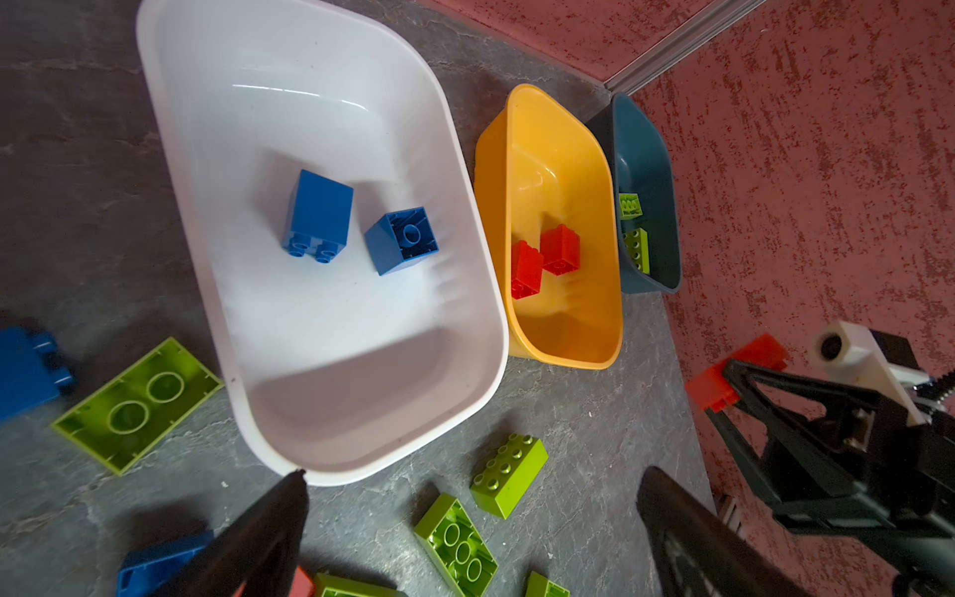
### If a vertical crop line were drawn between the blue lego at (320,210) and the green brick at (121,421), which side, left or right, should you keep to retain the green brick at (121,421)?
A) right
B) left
B

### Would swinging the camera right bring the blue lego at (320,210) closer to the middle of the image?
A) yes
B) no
B

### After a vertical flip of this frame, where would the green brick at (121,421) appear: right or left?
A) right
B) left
B

